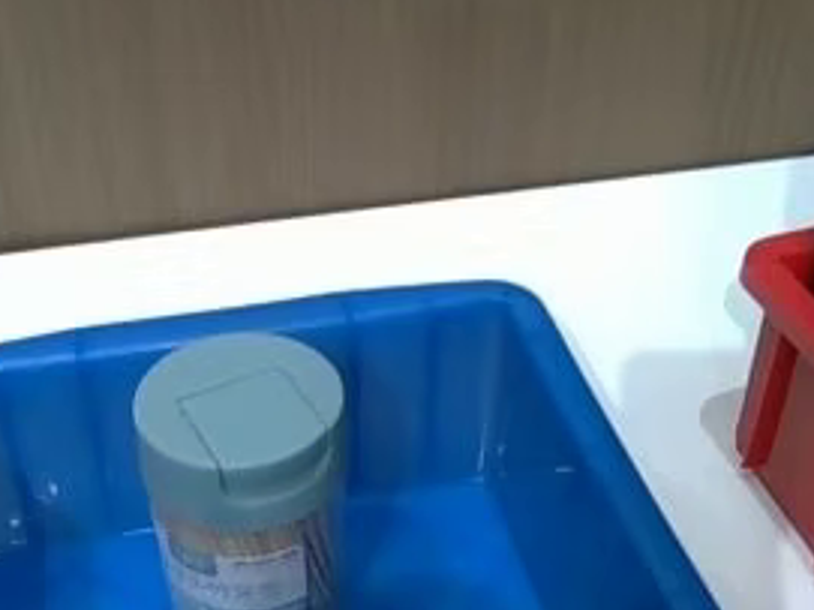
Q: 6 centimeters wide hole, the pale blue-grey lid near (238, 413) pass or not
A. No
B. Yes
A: B. Yes
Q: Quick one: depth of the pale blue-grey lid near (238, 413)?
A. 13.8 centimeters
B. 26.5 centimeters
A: B. 26.5 centimeters
